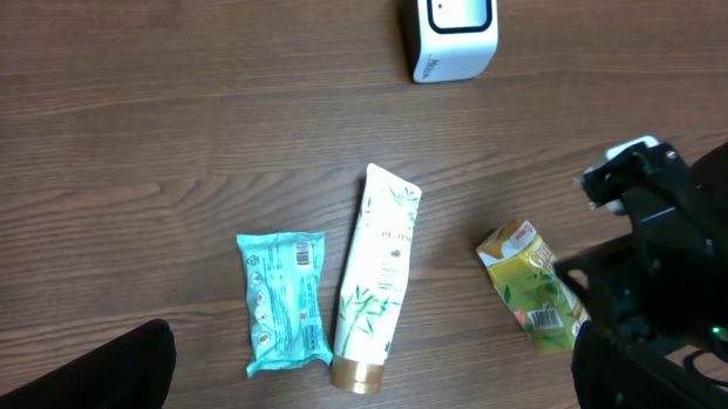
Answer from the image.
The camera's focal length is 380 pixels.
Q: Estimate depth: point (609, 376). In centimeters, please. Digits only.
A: 7.5
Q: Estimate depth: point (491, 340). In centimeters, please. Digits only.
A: 40.5
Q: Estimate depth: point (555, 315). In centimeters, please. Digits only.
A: 36.1
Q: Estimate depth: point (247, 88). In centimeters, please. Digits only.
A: 41.6
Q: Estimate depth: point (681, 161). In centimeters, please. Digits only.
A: 22.8
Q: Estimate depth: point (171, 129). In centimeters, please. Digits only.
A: 39.5
